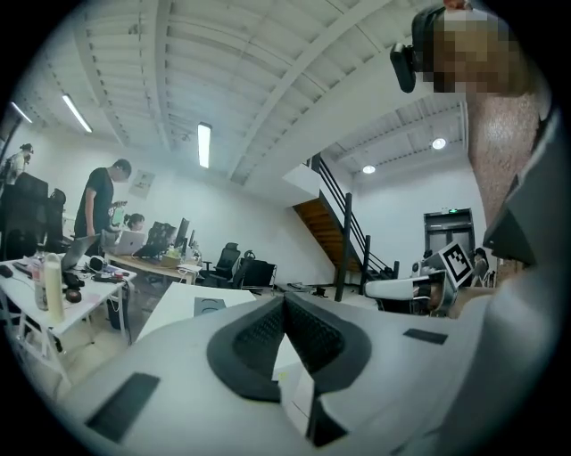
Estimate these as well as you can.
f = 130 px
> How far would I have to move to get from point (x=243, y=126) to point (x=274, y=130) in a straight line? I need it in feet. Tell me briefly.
Point (x=274, y=130) lies at a distance from point (x=243, y=126) of about 1.9ft.
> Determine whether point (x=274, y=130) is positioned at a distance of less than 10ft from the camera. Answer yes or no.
yes
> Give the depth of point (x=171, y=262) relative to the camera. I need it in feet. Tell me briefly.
From where the picture was taken, point (x=171, y=262) is about 3.9ft away.
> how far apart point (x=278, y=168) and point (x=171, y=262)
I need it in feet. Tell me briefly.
The direct distance between point (x=278, y=168) and point (x=171, y=262) works out to 8.0ft.
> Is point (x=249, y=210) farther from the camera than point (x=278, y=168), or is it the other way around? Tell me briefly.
Checking point (x=249, y=210) against point (x=278, y=168), the farther from the camera turns out to be point (x=249, y=210).
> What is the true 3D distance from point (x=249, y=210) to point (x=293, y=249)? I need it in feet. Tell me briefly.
The estimated distance from point (x=293, y=249) to point (x=249, y=210) is 7.2ft.
